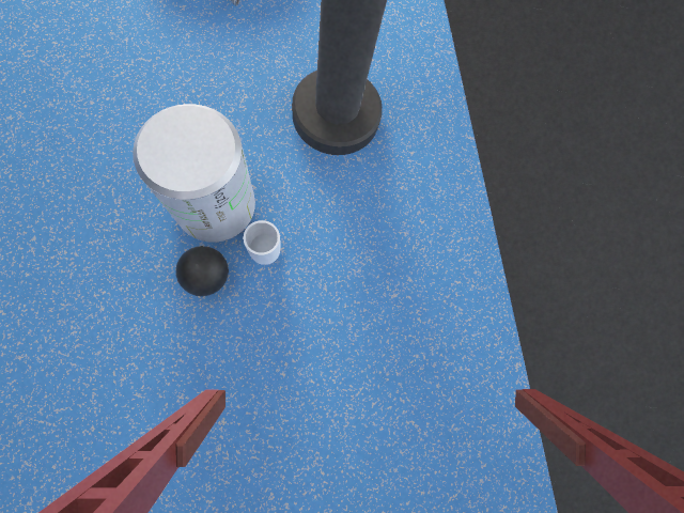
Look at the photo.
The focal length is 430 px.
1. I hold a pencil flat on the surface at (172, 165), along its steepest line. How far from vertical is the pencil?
approximately 90 degrees
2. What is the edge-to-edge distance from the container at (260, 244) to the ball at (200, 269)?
approximately 0.020 meters
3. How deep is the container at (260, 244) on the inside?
approximately 0.031 meters
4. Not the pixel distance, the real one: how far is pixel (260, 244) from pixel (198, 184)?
approximately 0.107 meters
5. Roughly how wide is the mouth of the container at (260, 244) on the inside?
approximately 0.026 meters
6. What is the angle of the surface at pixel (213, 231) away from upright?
approximately 0 degrees
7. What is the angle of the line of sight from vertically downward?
approximately 16 degrees
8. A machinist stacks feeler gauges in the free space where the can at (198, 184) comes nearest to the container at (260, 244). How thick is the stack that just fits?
approximately 0.012 meters
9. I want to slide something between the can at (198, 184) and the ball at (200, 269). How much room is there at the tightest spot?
approximately 0.010 meters
